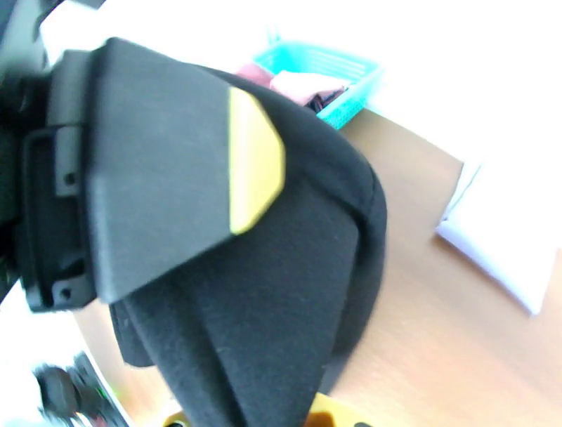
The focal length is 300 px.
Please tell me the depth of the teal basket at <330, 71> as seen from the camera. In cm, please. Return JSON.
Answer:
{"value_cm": 56.1}
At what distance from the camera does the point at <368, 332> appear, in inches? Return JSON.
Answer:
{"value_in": 13.9}
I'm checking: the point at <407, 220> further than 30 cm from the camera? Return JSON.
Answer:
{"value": true}
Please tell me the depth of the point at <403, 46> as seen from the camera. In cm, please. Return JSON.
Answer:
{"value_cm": 40.5}
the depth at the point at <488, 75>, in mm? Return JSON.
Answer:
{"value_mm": 314}
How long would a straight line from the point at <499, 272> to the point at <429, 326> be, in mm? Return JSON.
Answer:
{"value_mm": 140}
